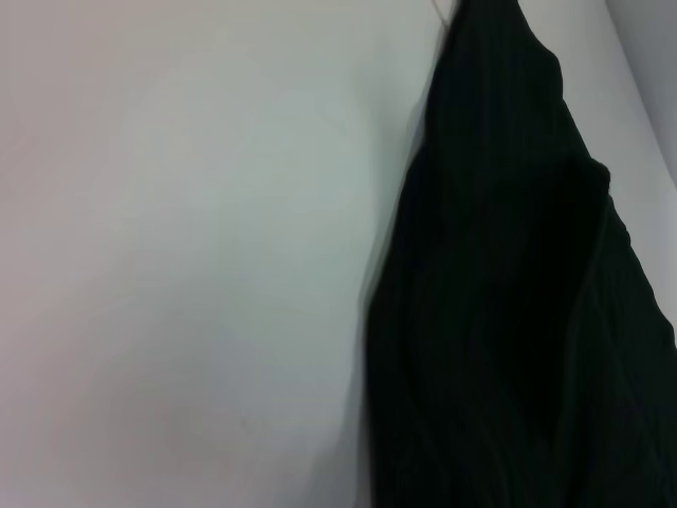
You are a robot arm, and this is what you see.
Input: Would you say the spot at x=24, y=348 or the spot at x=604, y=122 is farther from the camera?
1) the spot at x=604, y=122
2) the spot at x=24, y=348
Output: 1) the spot at x=604, y=122
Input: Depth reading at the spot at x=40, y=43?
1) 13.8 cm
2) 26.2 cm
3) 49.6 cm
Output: 1) 13.8 cm
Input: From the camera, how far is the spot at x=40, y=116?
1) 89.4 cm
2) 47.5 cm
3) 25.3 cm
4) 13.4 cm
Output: 4) 13.4 cm
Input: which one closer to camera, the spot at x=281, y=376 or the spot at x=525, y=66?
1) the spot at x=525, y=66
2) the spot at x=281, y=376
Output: 2) the spot at x=281, y=376
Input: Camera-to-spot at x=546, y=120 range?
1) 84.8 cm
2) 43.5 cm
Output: 2) 43.5 cm
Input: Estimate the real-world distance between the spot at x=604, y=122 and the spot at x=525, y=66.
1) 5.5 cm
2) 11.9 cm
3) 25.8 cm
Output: 3) 25.8 cm
